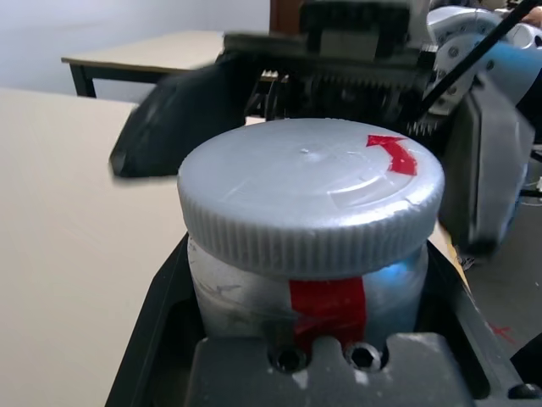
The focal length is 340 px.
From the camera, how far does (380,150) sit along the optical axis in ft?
0.262

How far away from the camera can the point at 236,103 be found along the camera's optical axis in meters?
0.144

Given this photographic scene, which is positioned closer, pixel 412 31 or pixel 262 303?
pixel 262 303

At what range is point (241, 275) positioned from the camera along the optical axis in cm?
6.8

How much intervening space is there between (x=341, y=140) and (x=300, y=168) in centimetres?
1.8

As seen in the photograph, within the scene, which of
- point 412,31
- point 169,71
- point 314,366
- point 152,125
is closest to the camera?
point 314,366

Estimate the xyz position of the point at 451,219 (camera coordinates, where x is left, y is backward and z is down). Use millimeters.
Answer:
(-47, -87, 3)

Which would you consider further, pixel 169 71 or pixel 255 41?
pixel 169 71

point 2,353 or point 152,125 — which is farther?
point 2,353

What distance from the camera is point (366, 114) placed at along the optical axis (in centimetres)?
15.2

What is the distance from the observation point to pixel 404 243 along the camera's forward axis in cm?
6.4

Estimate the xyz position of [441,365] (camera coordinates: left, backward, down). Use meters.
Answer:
(-0.029, -0.057, 0.027)

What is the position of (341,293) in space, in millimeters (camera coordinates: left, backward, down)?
(-14, -66, 18)

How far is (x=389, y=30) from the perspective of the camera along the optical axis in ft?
0.447

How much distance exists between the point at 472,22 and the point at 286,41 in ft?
0.404

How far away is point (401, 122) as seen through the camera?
14.9 cm

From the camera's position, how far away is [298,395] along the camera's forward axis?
0.053 m

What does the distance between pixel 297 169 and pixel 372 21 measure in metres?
0.099

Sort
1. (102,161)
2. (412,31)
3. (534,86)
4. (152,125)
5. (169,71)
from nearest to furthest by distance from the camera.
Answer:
(152,125)
(412,31)
(534,86)
(102,161)
(169,71)

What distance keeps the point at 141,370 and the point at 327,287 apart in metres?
0.040

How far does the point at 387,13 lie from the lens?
13.6 centimetres
